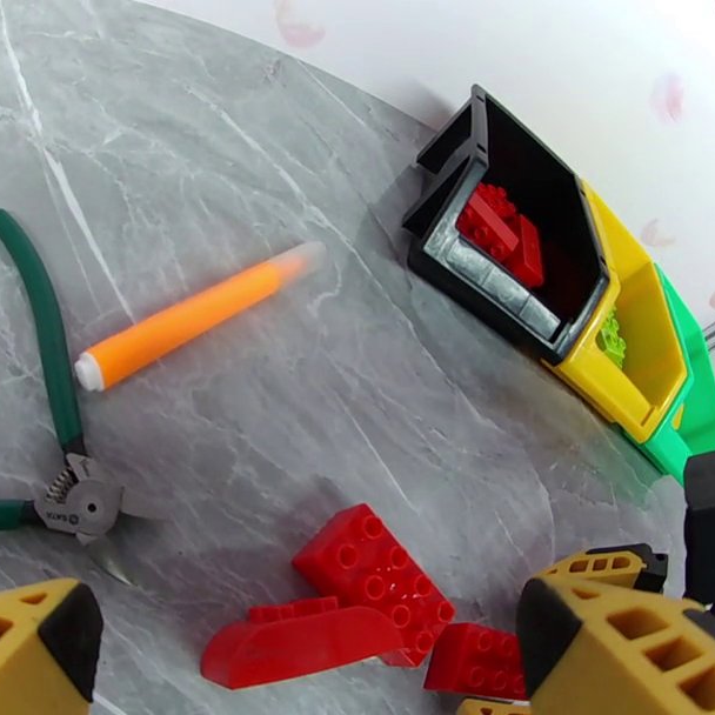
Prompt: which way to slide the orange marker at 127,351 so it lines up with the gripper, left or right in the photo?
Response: right

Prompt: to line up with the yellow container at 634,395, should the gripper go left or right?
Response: right

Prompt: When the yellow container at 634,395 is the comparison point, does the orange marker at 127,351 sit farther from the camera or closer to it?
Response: closer

